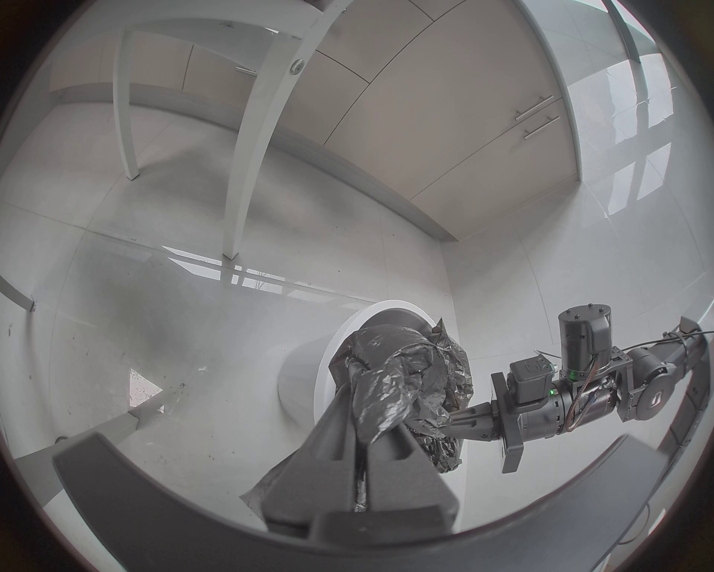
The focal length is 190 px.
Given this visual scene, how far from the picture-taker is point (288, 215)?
0.485 meters

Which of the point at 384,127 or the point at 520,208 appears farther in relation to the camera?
the point at 520,208

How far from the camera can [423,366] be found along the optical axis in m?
0.085

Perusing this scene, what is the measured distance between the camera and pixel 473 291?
818 mm

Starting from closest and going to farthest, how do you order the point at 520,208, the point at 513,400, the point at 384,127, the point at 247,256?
the point at 513,400
the point at 247,256
the point at 384,127
the point at 520,208

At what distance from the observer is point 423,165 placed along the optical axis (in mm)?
553

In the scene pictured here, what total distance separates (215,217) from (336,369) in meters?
0.445

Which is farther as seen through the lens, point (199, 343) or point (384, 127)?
point (384, 127)

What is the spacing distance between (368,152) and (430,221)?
489 millimetres

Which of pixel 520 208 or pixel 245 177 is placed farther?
pixel 520 208

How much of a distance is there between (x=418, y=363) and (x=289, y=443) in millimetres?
380

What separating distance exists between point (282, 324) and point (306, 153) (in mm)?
564

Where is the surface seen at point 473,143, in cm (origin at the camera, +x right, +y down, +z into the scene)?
(36.0, -44.2, 45.4)

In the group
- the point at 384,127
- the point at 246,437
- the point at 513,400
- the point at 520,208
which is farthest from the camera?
the point at 520,208

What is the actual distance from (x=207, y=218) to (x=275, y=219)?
0.164m

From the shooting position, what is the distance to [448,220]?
796mm

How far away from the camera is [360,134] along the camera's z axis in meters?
0.465

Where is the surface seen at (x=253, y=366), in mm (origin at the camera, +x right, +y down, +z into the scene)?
(-194, 151, 318)

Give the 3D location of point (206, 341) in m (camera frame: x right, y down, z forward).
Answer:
(-0.268, 0.098, 0.281)

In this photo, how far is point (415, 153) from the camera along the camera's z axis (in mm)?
516

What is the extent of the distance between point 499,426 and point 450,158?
69.4 centimetres

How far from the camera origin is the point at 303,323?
0.412 m

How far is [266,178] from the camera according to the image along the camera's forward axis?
476 millimetres
